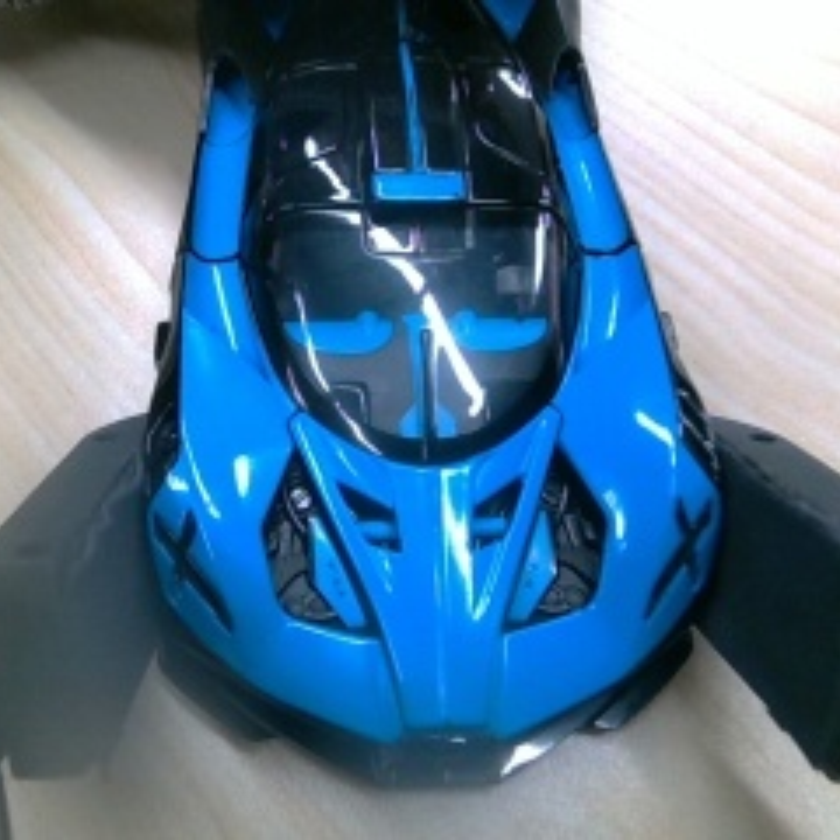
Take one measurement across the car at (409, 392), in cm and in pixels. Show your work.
Actual span ≈ 5.8 cm
Edges: (155, 392), (694, 392)
Span in pixels = 694 − 155 = 539 px
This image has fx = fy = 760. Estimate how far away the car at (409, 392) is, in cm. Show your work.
Depth = focal length × actual span ÷ span in pixels = 760 × 5.8 ÷ 539 = 8.2 cm
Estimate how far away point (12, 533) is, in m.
0.066
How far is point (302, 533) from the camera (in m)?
0.076
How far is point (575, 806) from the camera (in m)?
0.091
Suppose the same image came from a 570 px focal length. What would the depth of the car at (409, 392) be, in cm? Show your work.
Depth = focal length × actual span ÷ span in pixels = 570 × 5.8 ÷ 539 = 6.1 cm
